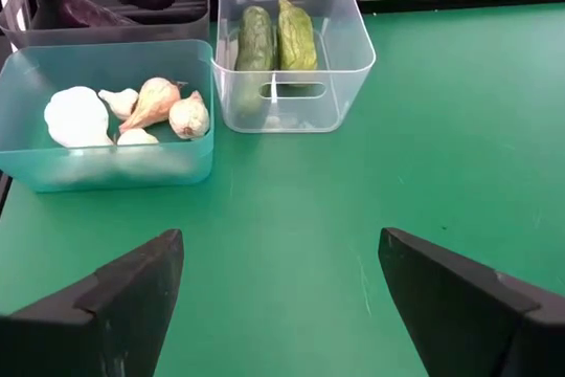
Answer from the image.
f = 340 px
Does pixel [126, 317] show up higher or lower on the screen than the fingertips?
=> Lower
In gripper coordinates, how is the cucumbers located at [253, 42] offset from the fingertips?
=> Left by 0.1 in, up by 2.9 in and forward by 11.6 in
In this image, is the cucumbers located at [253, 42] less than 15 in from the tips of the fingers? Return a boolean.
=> True
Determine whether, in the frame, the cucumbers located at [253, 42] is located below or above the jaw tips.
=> Above
